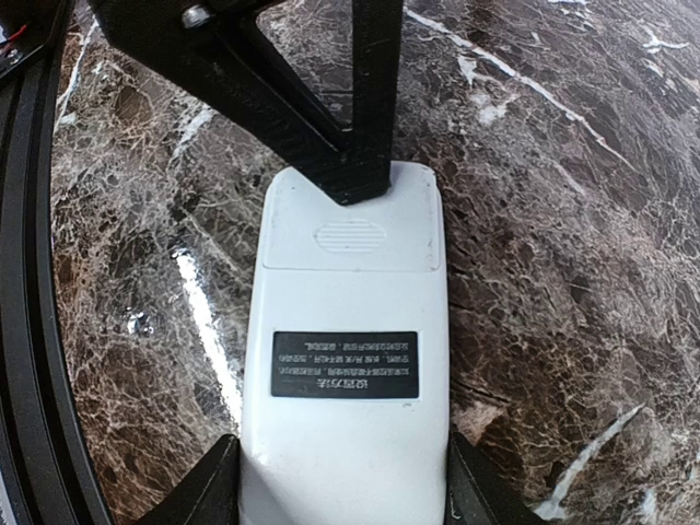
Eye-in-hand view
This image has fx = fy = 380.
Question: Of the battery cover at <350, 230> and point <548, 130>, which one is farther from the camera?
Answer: point <548, 130>

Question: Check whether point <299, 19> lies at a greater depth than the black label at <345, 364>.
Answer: Yes

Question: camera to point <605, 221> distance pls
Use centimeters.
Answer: 11.7

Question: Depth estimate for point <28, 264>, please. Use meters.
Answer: 0.131

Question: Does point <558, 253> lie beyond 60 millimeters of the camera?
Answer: Yes

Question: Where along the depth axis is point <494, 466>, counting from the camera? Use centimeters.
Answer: 9.3

